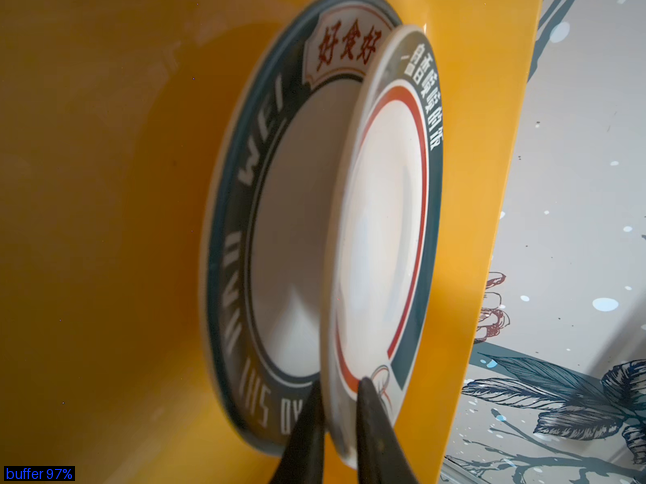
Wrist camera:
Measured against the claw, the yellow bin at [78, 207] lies left.
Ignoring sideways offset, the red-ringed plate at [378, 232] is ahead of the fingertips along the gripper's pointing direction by sixty-four millimetres.
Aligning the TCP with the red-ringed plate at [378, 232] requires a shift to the right.
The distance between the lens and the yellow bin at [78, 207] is fifty-seven millimetres.
